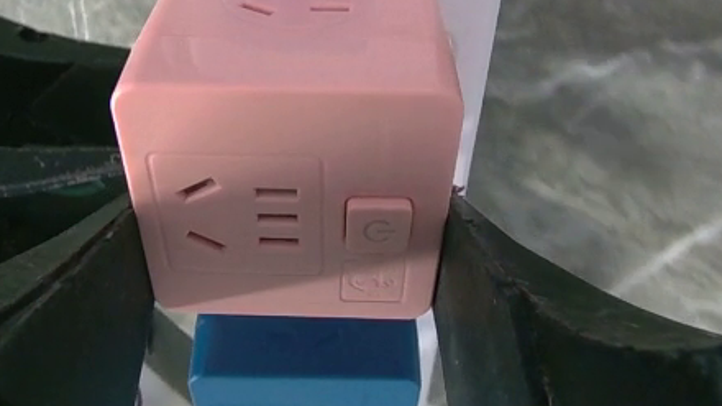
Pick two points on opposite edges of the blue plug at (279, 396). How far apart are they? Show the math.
Real span: about 5.7 cm
Edge pixels: (190, 394), (418, 400)
Span in the image = sqrt((418 - 190)^2 + (400 - 394)^2) = 228 px
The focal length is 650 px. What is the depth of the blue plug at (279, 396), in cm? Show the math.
Distance = focal length * real span / span in the image = 650 * 5.7 / 228 = 16.2 cm
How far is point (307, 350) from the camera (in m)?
0.163
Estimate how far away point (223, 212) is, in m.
0.125
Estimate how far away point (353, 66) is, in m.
0.113
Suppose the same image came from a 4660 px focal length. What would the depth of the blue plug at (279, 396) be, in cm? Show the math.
Distance = focal length * real span / span in the image = 4660 * 5.7 / 228 = 116.5 cm
